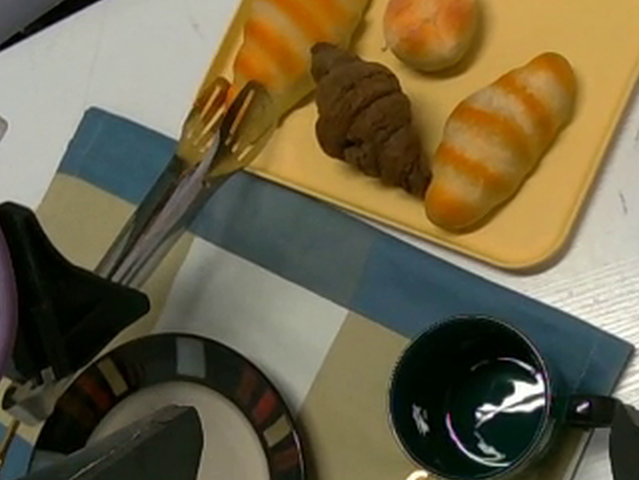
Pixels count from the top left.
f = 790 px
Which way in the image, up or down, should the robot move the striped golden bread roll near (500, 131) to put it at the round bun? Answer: up
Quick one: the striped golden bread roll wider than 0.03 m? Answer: yes
